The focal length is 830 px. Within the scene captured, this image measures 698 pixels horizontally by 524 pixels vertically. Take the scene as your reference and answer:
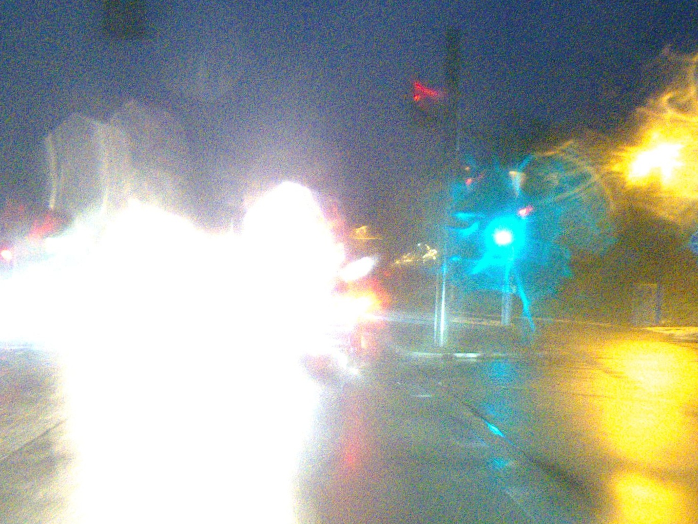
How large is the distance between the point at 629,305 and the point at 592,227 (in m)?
11.7

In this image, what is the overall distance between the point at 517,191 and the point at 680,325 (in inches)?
233

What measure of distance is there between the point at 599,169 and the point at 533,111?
1735 centimetres

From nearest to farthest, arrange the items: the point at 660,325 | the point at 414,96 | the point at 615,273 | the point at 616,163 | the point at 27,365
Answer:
the point at 27,365 → the point at 414,96 → the point at 660,325 → the point at 615,273 → the point at 616,163

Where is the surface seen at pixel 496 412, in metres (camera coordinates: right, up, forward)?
(1.62, -1.57, 9.18)

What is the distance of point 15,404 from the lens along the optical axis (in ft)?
30.0

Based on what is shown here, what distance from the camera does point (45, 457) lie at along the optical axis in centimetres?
672

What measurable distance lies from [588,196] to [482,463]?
3746cm

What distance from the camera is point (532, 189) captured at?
2494cm

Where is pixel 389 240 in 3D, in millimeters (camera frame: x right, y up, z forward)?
(3243, 1600, 65934)

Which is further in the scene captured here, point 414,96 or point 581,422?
point 414,96

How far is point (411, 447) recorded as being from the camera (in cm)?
724

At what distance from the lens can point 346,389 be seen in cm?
1179

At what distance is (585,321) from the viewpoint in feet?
92.8

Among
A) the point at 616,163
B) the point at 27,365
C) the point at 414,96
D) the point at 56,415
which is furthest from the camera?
the point at 616,163

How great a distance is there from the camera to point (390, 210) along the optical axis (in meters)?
65.8

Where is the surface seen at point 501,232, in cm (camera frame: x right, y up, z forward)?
(453, 83, 2491)

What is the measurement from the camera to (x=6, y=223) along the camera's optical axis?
88.3 feet

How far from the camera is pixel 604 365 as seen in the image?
14.3 meters

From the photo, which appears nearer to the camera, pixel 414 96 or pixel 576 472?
pixel 576 472

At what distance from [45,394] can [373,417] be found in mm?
4135

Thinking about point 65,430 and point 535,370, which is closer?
point 65,430

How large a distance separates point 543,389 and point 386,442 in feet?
13.3
